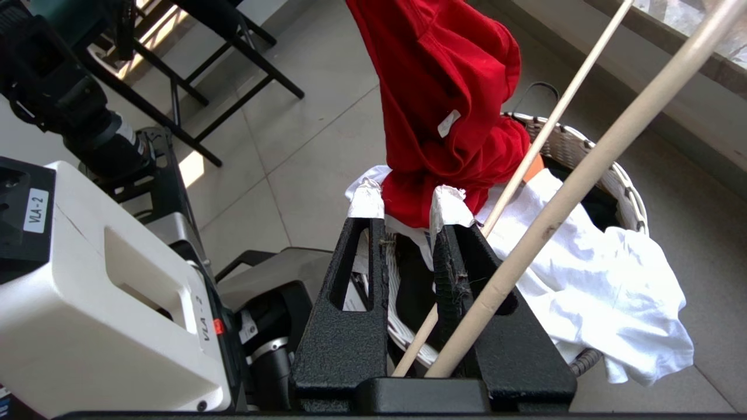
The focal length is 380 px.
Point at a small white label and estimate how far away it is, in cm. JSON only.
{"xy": [444, 127], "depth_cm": 41.0}
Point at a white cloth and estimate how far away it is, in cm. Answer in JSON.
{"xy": [600, 290], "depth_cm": 37.9}
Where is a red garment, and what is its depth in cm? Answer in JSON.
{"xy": [442, 50], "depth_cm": 34.9}
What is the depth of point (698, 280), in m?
0.637
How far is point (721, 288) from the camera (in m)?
0.617
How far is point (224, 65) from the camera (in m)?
1.662
